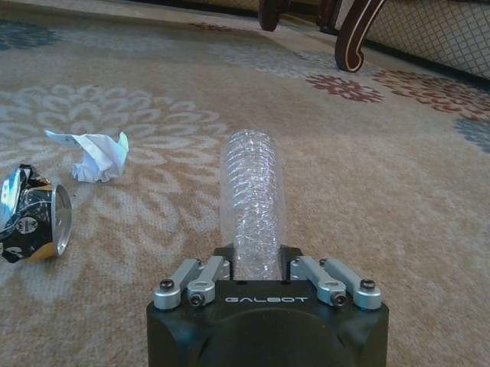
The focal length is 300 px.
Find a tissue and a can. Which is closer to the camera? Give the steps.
Tissue: pixel (99, 154), depth ≈ 30.4 cm
Can: pixel (35, 215), depth ≈ 20.1 cm
Compare the depths: 20.1 < 30.4
Closer: can
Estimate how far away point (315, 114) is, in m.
0.596
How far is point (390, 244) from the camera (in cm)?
30.8
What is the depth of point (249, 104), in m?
0.585
